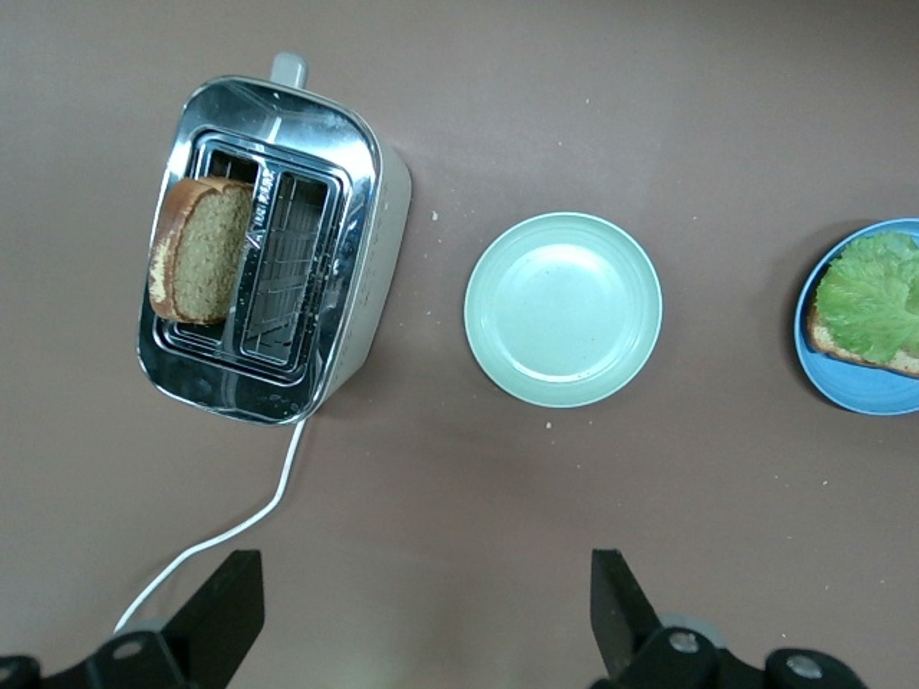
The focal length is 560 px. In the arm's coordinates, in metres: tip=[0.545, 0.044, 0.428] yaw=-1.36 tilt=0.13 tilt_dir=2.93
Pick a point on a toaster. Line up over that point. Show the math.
Toaster: at (274, 244)
Spot straight below the gripper: (476, 326)
Error right in the picture: about -0.146 m
Error up in the picture: about 0.089 m
Picture right, in the arm's axes = (cos(yaw), sin(yaw)) = (cos(-1.36), sin(-1.36)) = (0.209, -0.978)
Picture up, in the arm's axes = (-sin(yaw), cos(yaw)) = (0.978, 0.209)
Move = error right * picture right + error up * picture up = -0.146 * (0.209, -0.978) + 0.089 * (0.978, 0.209) = (0.057, 0.161) m
Goal = tip + move = (0.545, 0.044) + (0.057, 0.161) = (0.602, 0.205) m
Length of the move = sqrt(0.057^2 + 0.161^2) = 0.171 m
Lined up before moving (within 0.02 m)? 0.171 >= 0.02, so no
